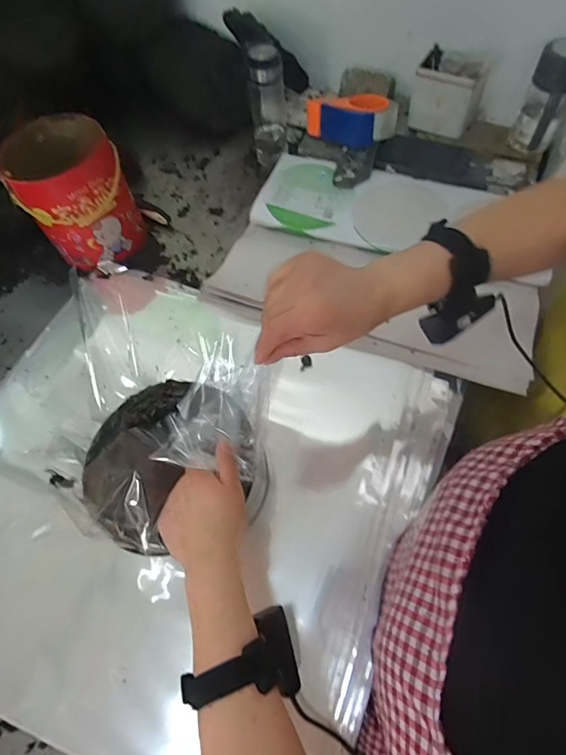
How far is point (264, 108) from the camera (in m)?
0.789
